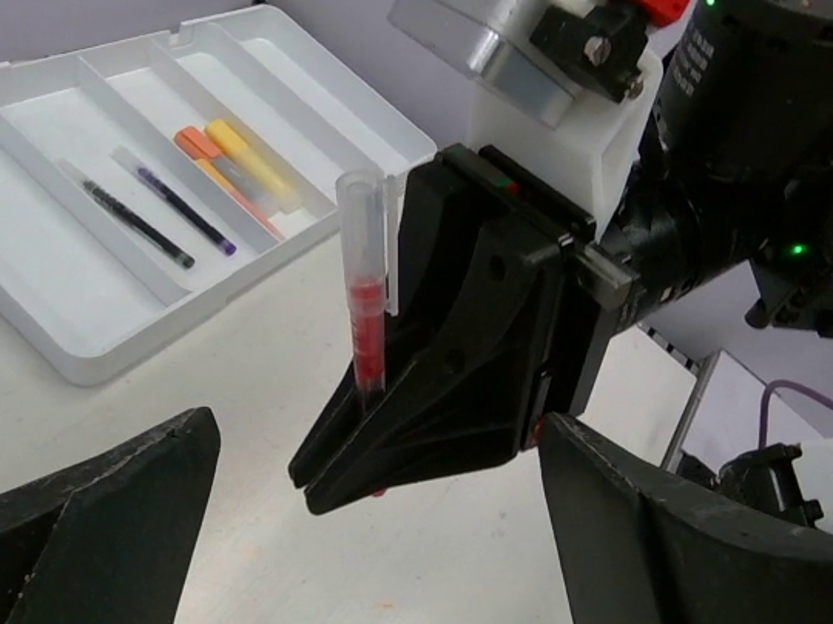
For alignment with the white tray at column 8, row 244, the direction of travel is left.
Relative to the jaws, the side-to-side position of the pen at column 364, row 312 is 4 mm left.
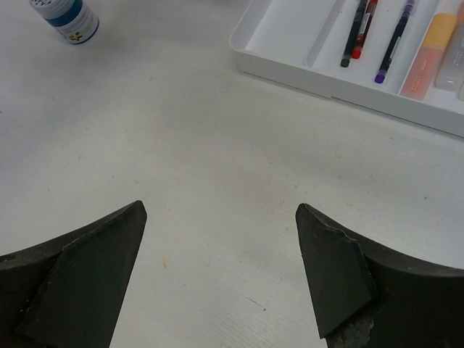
For alignment with the white-bodied jar at column 66, row 17, the direction of travel is left.
